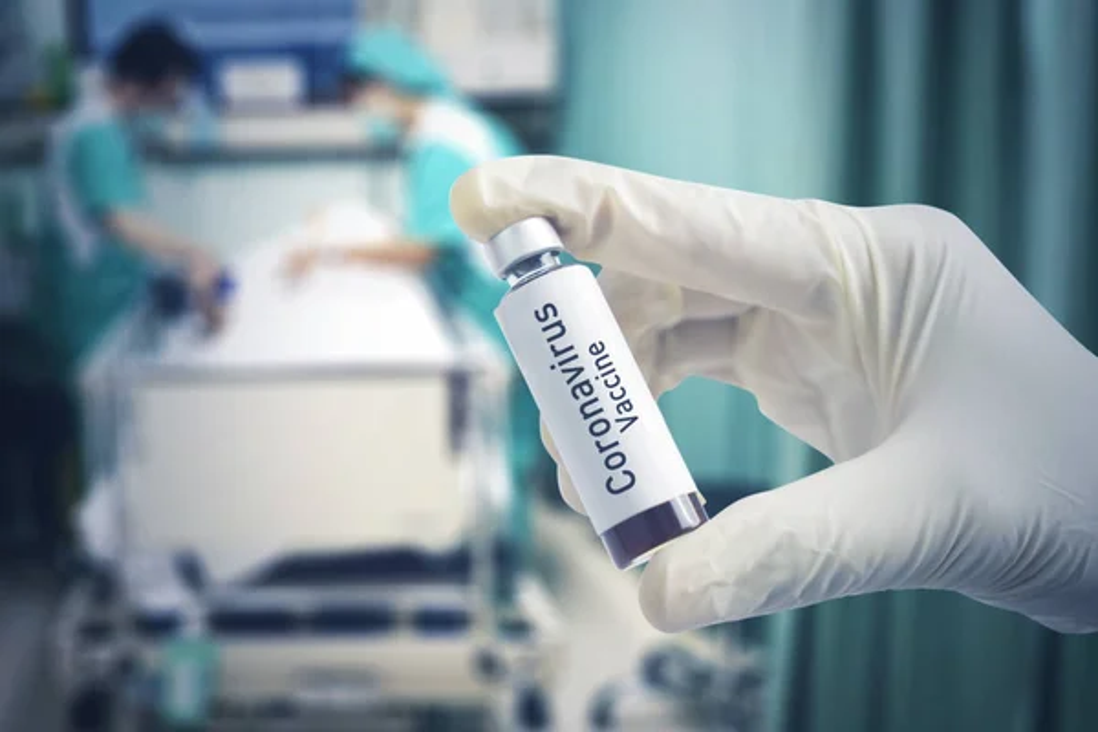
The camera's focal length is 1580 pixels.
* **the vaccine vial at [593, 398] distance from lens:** 27.8 centimeters
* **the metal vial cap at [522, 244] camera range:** 28.2 centimeters
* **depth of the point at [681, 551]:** 28.3 centimeters
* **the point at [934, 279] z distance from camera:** 30.5 centimeters
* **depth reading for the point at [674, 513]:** 27.9 centimeters
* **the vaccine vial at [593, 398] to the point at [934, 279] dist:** 7.5 centimeters
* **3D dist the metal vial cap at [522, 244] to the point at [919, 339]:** 8.1 centimeters
